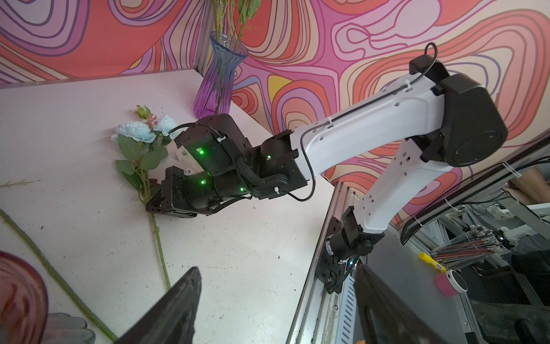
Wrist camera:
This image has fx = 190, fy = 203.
Prompt: How far away does the surface at (141, 65) sit from the point where this was shot (centimeters)? Digits only.
Response: 61.8

Prompt: Guess how far the surface at (116, 264) is from the lens. Answer in centimeters. Digits only.
Response: 29.4

Prompt: How far off is the surface at (320, 47) from whoever took this picture (centimeters)? Digits only.
Response: 60.3

Prompt: how far away is the surface at (141, 65) from the surface at (320, 47)
Answer in centimeters. Digits only.
Response: 57.5

